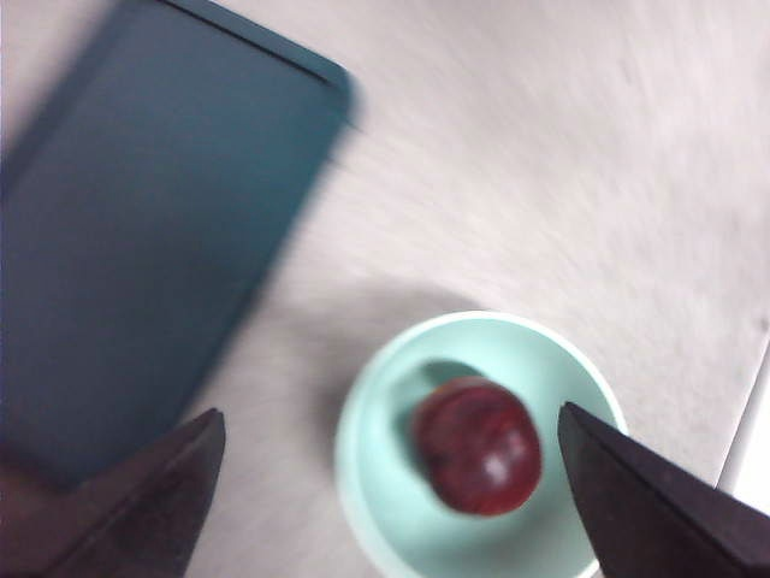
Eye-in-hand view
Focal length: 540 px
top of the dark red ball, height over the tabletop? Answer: Around 0.055 metres
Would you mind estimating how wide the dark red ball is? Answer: Around 0.049 metres
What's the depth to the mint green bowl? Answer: Around 0.259 metres
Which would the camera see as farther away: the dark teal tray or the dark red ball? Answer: The dark teal tray
